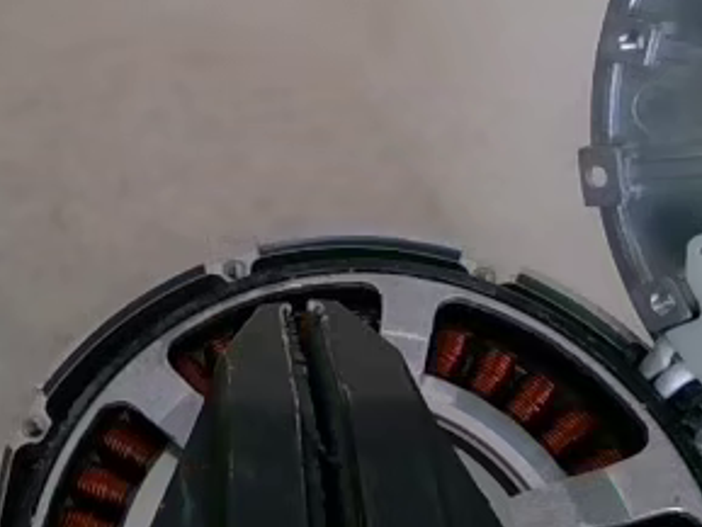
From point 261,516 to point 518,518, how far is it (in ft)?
0.14

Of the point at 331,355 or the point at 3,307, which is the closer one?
the point at 331,355

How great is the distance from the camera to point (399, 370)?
3.45 inches

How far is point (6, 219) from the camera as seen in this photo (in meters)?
0.16

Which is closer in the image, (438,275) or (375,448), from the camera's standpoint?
(375,448)

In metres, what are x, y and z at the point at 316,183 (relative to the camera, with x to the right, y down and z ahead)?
(-0.006, -0.015, 0.174)

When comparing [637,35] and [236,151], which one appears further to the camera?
[236,151]

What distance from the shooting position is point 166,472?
0.11 m

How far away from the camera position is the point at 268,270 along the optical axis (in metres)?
0.11

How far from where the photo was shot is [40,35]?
0.622 feet

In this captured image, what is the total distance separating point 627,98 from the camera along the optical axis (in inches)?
4.60

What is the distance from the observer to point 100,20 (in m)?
0.19

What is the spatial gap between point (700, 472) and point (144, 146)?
4.25 inches

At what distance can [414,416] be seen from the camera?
0.08m

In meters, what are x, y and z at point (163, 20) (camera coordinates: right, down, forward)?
(-0.039, -0.051, 0.195)

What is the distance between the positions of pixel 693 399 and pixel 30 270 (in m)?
0.10

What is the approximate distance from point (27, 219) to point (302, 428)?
0.10 meters
